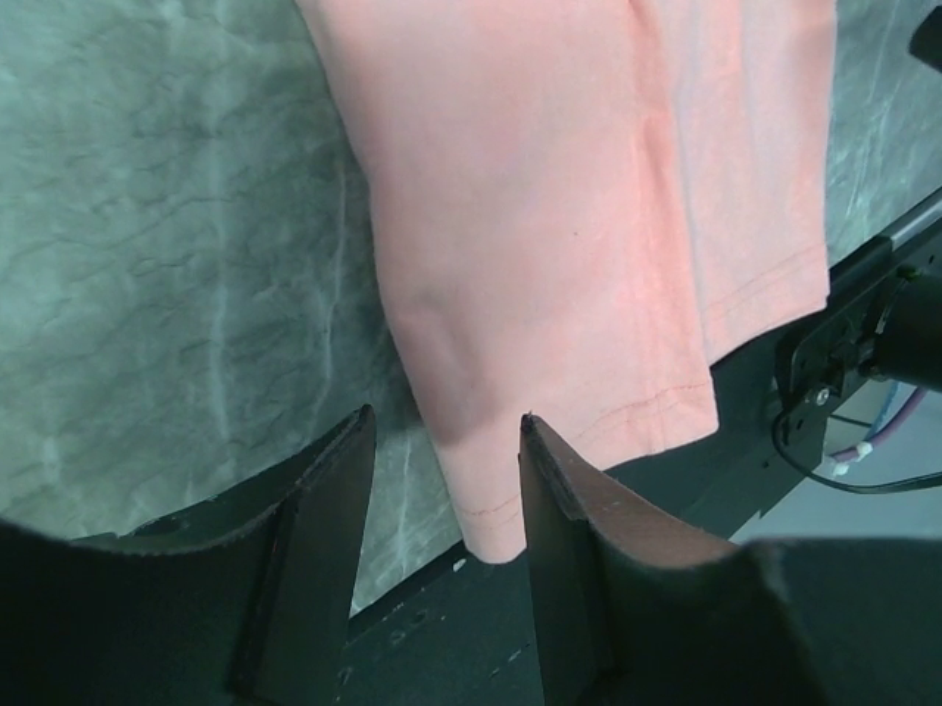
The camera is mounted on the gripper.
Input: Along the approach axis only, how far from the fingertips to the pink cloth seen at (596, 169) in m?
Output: about 0.085 meters
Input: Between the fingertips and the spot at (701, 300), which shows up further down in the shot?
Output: the fingertips
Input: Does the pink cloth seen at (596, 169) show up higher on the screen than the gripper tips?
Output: yes
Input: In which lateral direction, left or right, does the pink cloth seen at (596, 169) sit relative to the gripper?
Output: right
